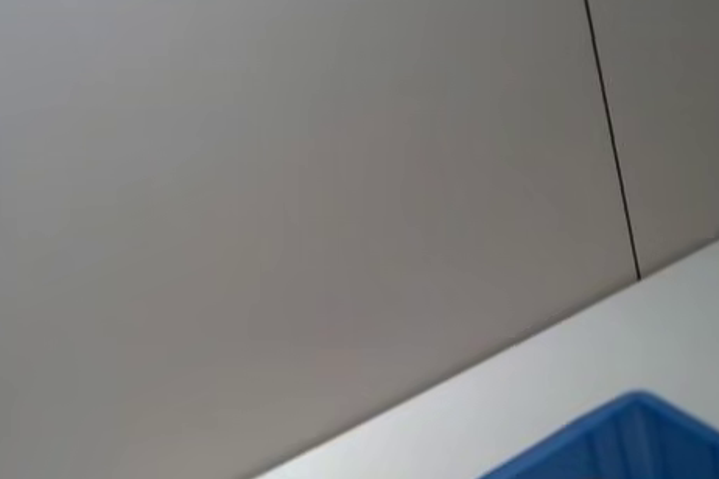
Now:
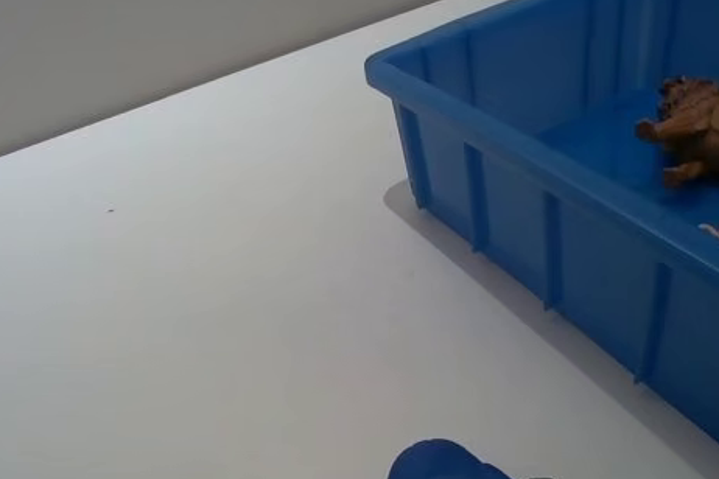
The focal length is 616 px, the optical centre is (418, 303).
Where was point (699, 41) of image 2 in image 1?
[684, 467]
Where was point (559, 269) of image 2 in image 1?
out of view
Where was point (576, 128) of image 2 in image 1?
out of view
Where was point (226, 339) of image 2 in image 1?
out of view
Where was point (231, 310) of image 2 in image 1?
out of view
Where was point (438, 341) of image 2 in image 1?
out of view
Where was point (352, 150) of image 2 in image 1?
out of view
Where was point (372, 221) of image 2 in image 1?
out of view
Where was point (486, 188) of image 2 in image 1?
out of view
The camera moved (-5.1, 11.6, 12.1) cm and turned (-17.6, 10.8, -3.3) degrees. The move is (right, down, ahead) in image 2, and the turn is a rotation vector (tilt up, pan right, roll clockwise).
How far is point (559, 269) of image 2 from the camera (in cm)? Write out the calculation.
Match in image 1: out of view, so can't triangulate
Depth ~ 21.4 cm
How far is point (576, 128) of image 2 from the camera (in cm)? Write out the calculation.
Match in image 1: out of view, so can't triangulate
Depth ~ 32.0 cm
